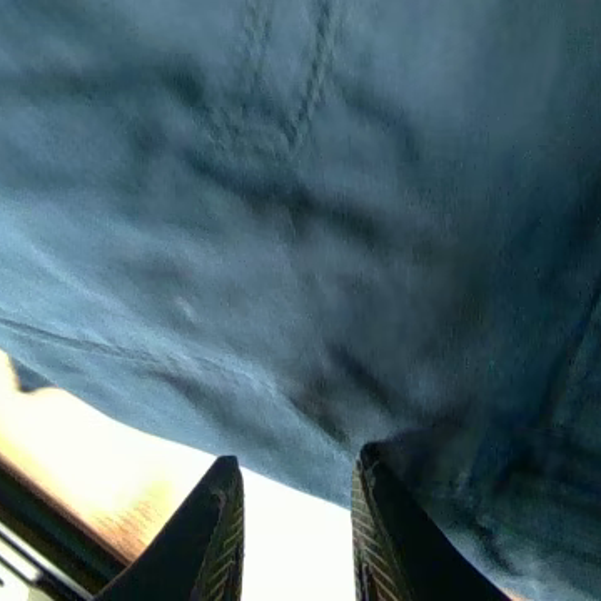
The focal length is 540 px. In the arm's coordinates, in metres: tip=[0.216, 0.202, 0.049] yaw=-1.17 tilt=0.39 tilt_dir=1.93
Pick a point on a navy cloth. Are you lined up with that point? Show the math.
Navy cloth: at (429, 227)
Spot straight below the gripper: (371, 359)
Gap right in the image: about 0.011 m
Gap up in the image: about 0.036 m
Image right, in the arm's axes = (cos(yaw), sin(yaw)) = (cos(-1.17), sin(-1.17)) = (0.390, -0.921)
Image up, in the arm's axes = (-sin(yaw), cos(yaw)) = (0.921, 0.390)
Move = gap right * image right + gap up * image up = 0.011 * (0.390, -0.921) + 0.036 * (0.921, 0.390) = (0.037, 0.004) m
New position = tip + move = (0.216, 0.202) + (0.037, 0.004) = (0.253, 0.206) m
Length of the move = sqrt(0.037^2 + 0.004^2) = 0.037 m
Lined up (within 0.02 m)? 0.037 >= 0.02, so no
